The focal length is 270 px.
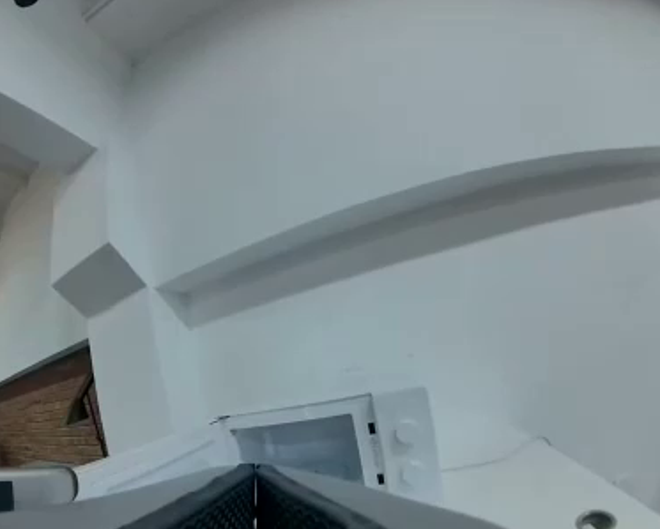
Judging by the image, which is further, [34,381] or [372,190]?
[34,381]

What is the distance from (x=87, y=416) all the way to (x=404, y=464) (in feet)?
4.17

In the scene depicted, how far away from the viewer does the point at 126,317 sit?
30.53 inches

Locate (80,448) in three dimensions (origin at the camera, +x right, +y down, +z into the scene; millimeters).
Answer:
(-1344, 962, 820)

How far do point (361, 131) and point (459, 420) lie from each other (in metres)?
0.94

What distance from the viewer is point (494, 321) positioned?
0.81m

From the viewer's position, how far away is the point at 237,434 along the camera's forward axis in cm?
49.2

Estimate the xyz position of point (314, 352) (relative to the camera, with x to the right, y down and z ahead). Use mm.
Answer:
(-46, 289, 849)

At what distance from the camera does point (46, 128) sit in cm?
65.5

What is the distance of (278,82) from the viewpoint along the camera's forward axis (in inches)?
38.80

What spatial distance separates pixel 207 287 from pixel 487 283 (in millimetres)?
992

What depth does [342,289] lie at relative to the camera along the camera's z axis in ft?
2.96

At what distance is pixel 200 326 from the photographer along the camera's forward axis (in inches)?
36.48

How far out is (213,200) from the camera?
86.6 centimetres

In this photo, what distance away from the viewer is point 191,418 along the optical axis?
73.2 cm

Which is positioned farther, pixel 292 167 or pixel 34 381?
pixel 34 381

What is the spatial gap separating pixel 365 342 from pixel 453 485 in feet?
1.56

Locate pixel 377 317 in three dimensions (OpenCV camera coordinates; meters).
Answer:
(0.156, 0.166, 0.861)

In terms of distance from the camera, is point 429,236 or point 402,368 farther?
point 429,236

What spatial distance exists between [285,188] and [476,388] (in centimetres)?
85.4

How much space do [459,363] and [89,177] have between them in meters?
1.51
